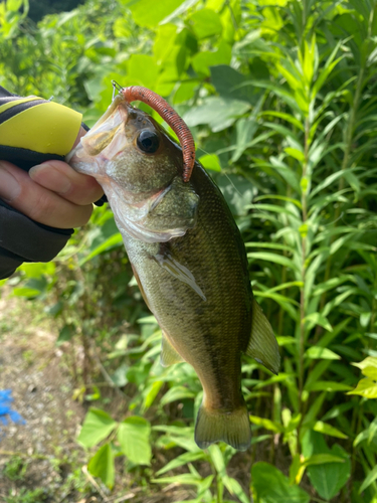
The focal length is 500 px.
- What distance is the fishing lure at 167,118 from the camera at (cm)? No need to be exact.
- 26 cm
